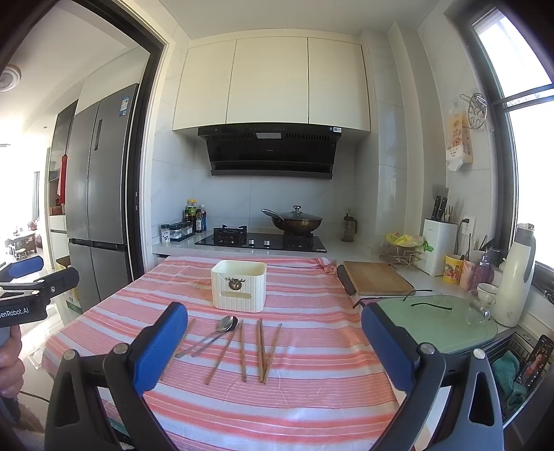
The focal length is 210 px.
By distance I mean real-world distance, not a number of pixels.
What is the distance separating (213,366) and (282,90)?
1.38m

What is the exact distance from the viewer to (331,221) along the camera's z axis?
1.58 meters

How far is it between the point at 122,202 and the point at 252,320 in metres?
1.05

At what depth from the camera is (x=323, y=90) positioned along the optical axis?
1047mm

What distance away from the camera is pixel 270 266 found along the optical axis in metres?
1.04

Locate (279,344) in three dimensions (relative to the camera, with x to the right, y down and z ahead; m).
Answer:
(0.016, 0.258, 0.484)

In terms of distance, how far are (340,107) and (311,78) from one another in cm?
26.9

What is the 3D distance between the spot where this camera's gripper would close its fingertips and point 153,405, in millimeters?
356

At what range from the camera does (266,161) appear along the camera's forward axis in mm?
1416

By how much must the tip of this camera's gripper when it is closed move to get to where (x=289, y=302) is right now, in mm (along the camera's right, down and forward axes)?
(53, 175, 571)

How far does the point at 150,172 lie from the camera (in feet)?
3.36

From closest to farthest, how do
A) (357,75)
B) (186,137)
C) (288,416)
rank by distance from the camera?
(288,416), (357,75), (186,137)

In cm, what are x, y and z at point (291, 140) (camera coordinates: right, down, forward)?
(11.6, -65.4, 128.9)

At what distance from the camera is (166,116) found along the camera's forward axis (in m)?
1.06

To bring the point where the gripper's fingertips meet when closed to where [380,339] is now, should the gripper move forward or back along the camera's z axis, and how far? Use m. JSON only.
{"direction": "back", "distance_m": 0.041}

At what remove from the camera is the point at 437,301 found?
0.49m

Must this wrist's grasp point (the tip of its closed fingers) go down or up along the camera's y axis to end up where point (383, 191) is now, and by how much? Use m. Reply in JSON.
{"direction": "up", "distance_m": 0.303}

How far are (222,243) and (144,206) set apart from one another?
1.676 ft

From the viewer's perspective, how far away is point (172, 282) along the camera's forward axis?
0.79m

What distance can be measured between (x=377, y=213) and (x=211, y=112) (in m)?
1.17

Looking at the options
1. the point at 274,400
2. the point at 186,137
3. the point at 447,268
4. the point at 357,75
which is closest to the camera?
the point at 274,400

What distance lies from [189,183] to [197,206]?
0.637 ft

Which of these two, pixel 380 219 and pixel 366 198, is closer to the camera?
pixel 380 219

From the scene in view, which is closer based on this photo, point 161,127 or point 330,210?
point 161,127

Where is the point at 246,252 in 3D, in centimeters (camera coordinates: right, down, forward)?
(-14.0, 6.1, 108.5)

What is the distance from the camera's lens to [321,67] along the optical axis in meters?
1.01
